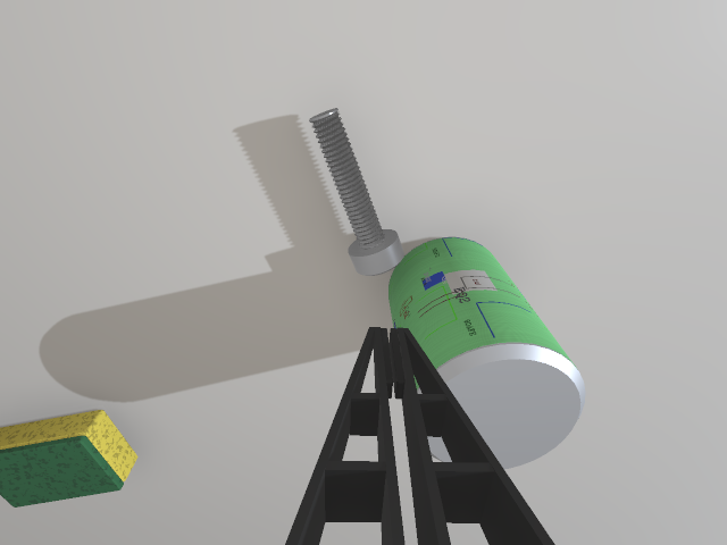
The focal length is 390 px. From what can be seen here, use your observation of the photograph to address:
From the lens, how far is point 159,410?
0.304 m

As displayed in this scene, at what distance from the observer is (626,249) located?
25.1cm

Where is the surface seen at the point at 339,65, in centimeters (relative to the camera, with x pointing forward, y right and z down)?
(19.6, -1.2, -10.3)

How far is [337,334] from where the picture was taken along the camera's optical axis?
27.5 centimetres

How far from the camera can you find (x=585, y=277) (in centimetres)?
26.0

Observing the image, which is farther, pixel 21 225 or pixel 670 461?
pixel 670 461

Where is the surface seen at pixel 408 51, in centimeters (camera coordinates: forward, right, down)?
(19.4, 2.2, -10.9)

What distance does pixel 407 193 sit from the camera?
0.228 meters

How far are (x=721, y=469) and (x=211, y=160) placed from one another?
506 mm

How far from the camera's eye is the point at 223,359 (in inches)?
11.12

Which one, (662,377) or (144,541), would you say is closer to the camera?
(662,377)

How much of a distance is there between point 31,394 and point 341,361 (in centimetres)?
23.3

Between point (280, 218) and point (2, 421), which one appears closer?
point (280, 218)

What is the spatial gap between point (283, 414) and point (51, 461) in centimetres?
16.6

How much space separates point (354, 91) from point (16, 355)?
0.292m

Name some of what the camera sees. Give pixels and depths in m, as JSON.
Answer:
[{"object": "bolt", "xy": [356, 199], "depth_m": 0.206}, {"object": "sponge", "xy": [63, 459], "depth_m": 0.283}, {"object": "can", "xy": [486, 349], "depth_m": 0.149}]

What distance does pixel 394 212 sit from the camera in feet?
0.767

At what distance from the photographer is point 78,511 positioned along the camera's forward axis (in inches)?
14.26
